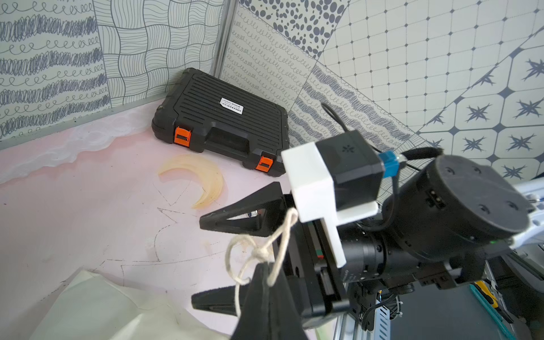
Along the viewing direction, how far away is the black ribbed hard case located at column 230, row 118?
The depth is 548 millimeters.
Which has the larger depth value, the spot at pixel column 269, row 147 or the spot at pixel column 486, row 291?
That's the spot at pixel column 486, row 291.
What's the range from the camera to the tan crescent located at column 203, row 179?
Its depth is about 487 millimeters.
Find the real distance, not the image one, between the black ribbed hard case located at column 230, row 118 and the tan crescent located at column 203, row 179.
180 millimeters
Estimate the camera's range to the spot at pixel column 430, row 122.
It's about 534 millimeters away.
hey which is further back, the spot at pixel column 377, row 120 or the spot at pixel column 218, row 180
Probably the spot at pixel column 377, row 120.
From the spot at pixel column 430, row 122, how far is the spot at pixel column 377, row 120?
~132 millimeters
